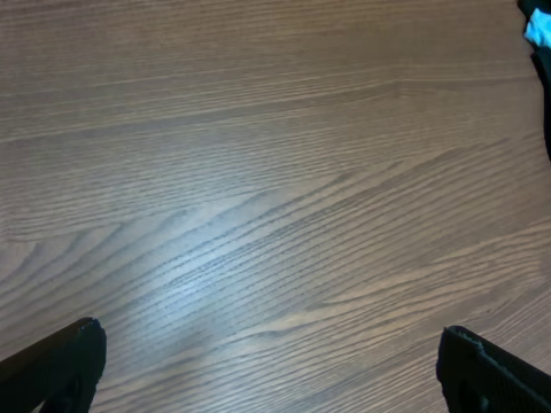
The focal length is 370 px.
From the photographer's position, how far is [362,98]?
0.45 metres

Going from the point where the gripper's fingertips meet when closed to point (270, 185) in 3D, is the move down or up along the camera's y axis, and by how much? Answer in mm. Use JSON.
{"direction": "up", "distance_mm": 55}

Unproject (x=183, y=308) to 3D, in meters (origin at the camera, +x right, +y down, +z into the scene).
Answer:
(-0.079, 0.087, 0.318)

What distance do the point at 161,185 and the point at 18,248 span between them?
0.12 m

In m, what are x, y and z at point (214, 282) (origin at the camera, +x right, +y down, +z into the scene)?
(-0.055, 0.068, 0.332)

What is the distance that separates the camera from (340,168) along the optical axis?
0.41 metres

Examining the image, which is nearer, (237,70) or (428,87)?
(237,70)

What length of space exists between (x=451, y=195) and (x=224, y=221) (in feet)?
0.93

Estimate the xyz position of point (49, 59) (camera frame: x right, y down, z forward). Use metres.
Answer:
(-0.206, -0.135, 0.337)

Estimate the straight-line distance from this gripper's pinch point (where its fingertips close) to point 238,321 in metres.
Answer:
0.25

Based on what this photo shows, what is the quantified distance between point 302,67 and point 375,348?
0.31m

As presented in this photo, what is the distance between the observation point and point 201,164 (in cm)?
35.8

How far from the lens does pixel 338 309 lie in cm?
36.4

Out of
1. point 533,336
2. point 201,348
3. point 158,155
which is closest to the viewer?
point 201,348

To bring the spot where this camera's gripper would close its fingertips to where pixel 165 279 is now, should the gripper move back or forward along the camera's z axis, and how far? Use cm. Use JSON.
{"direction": "forward", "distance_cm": 22.4}

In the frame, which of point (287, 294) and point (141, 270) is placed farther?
point (287, 294)

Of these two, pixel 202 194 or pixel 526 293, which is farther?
pixel 526 293

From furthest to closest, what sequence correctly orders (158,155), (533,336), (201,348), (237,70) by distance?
(533,336)
(237,70)
(158,155)
(201,348)

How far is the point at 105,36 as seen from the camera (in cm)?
36.0

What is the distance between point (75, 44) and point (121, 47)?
0.04m

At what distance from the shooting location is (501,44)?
56.7 centimetres

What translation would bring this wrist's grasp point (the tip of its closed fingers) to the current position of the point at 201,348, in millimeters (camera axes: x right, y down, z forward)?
(-61, 86, 219)

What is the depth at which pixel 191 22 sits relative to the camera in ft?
1.30

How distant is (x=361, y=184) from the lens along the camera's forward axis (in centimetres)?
41.2

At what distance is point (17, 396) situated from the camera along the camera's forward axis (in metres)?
0.06

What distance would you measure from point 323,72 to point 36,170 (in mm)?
313

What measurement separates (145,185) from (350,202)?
209 millimetres
